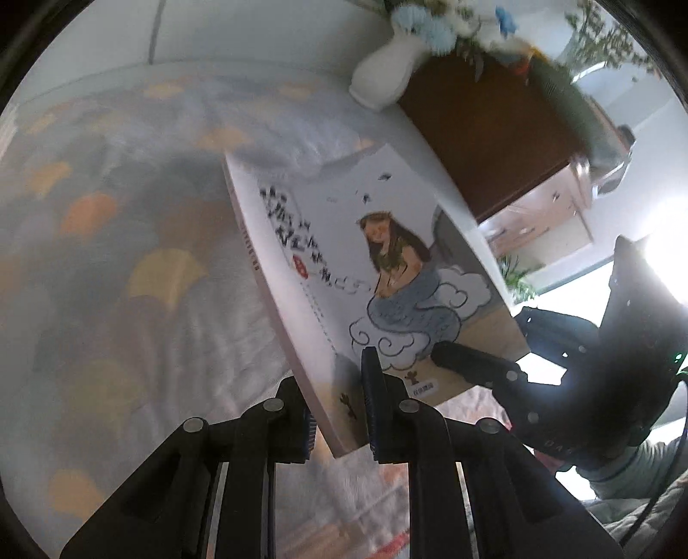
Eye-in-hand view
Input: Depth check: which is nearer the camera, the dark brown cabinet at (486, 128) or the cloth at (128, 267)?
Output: cloth
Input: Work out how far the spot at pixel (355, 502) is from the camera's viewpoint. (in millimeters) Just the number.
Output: 145
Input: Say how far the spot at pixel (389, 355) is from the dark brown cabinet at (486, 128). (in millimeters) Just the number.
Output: 429
